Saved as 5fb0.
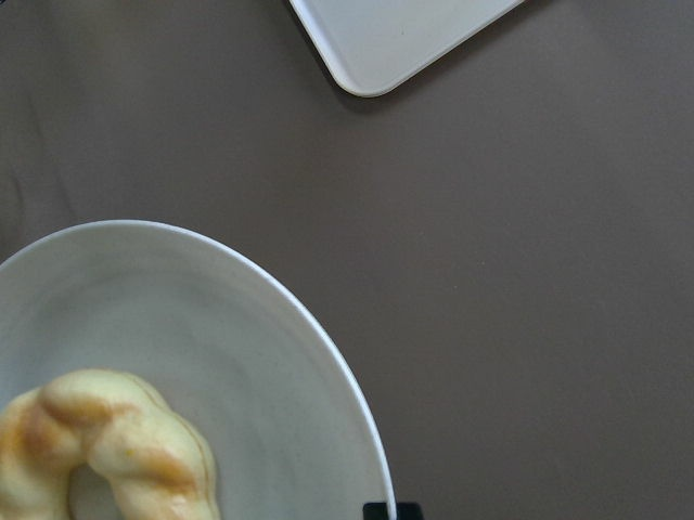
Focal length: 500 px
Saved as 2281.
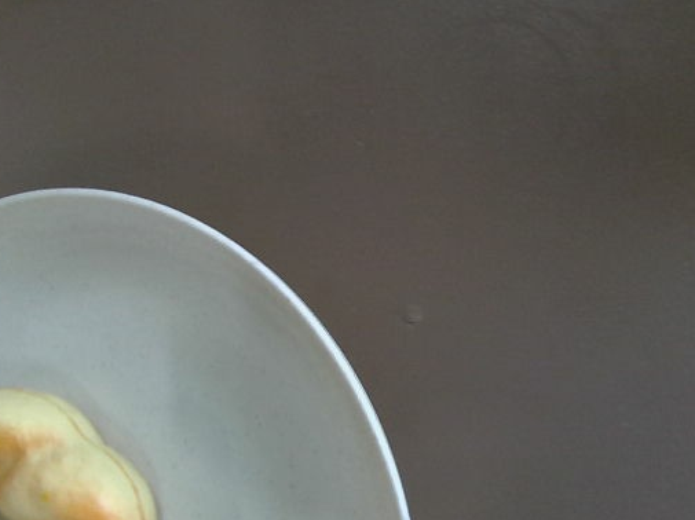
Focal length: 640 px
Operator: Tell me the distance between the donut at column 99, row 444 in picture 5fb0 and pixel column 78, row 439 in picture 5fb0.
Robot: 1.2 cm
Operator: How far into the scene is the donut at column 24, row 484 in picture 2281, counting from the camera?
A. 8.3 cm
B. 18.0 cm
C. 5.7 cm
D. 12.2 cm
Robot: B
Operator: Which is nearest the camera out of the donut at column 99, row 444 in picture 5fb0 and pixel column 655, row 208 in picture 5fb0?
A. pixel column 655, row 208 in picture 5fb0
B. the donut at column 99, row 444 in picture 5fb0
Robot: B
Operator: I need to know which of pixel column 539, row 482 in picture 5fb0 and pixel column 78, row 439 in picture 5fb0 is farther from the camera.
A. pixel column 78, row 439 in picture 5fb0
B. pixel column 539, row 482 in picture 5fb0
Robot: B
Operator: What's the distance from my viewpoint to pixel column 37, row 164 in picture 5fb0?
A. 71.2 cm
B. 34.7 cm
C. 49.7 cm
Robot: C
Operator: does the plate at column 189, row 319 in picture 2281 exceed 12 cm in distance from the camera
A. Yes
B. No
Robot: A
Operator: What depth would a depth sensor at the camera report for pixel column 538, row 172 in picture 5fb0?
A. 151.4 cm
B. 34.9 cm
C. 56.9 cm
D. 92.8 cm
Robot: B
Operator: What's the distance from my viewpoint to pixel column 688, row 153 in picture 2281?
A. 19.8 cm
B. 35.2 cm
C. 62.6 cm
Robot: A
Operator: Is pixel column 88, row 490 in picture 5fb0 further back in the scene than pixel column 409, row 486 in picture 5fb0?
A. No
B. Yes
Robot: A
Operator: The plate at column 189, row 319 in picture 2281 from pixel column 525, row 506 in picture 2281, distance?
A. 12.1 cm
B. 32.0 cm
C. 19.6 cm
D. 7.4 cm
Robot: A
